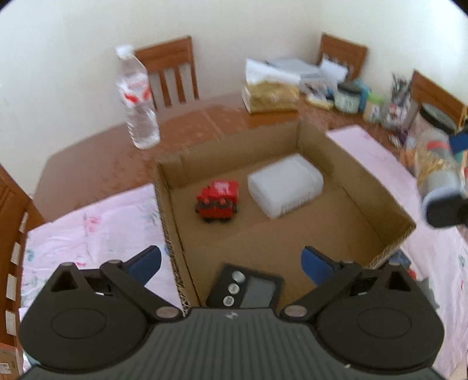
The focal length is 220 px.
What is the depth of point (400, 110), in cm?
39.6
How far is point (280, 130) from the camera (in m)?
0.335
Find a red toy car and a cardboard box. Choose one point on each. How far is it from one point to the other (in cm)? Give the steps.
Red toy car: pixel (218, 199), depth ≈ 27.0 cm
Cardboard box: pixel (356, 222), depth ≈ 26.2 cm
Difference across the image ≈ 19.0 cm
Depth difference = 27.0 - 26.2 = 0.8 cm
Straight-line distance = √(difference across the image² + depth difference²) = √(19.0² + 0.8²) = 19.0 cm
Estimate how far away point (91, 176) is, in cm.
38.7
